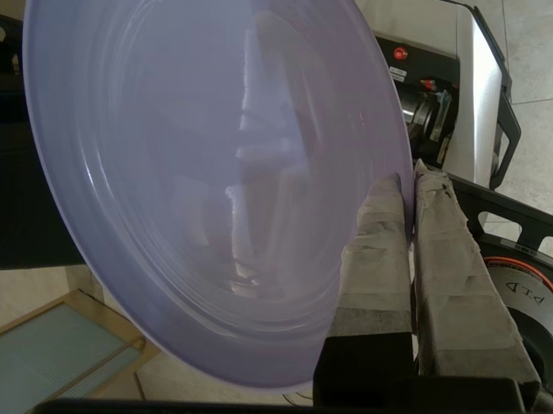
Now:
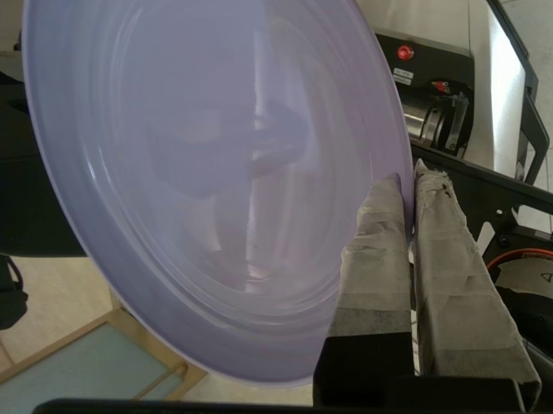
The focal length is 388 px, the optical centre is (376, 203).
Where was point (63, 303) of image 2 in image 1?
[17, 290]
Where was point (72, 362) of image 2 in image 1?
[26, 340]
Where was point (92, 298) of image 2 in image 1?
[48, 281]
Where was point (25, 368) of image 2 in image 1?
out of view
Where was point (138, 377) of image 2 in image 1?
[95, 351]
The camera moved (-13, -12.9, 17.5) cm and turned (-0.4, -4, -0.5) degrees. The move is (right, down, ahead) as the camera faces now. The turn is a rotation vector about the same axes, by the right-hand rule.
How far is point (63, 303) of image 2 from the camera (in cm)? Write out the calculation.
Match in image 1: (17, 290)
Lens distortion: small
With the camera's turn undone = (17, 290) rotated by (0.4, 4, 0.5) degrees = (64, 279)
Parallax in y = 279 - 303 = -24 px
Pixels from centre = 279 - 203 = 76 px
Depth = (focal length * move down - pixels from centre * move ahead) / parallax = (388 * (-12.9) - 76 * 17.5) / (-24) = (-5005.2 - 1330) / (-24) = -6335.2 / (-24) = 264.0 cm
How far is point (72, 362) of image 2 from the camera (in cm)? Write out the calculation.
Match in image 1: (26, 340)
Lens distortion: small
With the camera's turn undone = (26, 340) rotated by (0.4, 4, 0.5) degrees = (72, 326)
Parallax in y = 326 - 362 = -36 px
Pixels from centre = 326 - 203 = 123 px
Depth = (focal length * move down - pixels from centre * move ahead) / parallax = (388 * (-12.9) - 123 * 17.5) / (-36) = (-5005.2 - 2152.5) / (-36) = -7157.7 / (-36) = 198.8 cm
